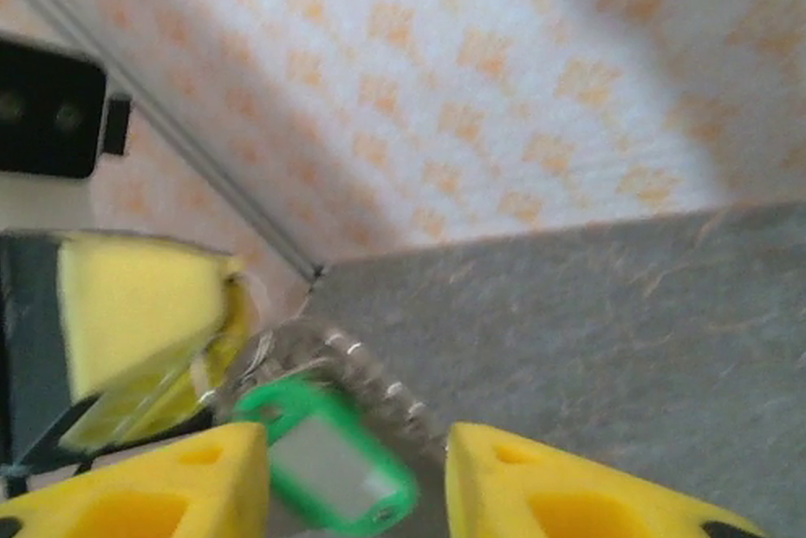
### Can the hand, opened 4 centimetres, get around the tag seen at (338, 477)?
yes

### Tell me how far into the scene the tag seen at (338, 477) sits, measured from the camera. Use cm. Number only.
13.4

